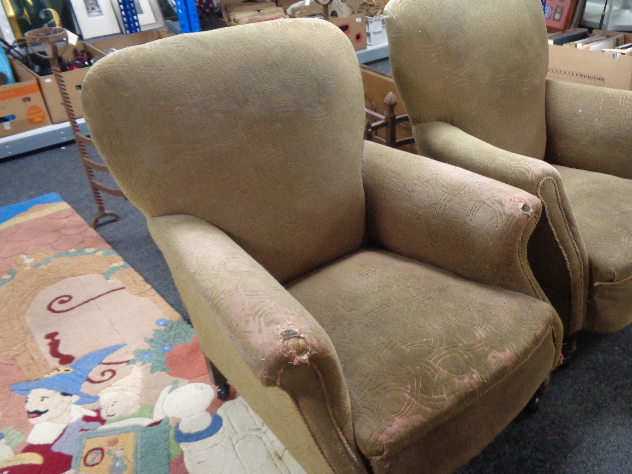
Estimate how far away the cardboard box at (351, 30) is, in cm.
341.4
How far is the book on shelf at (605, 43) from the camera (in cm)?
249.3
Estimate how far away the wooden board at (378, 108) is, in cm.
224.6
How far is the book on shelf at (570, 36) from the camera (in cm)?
263.3
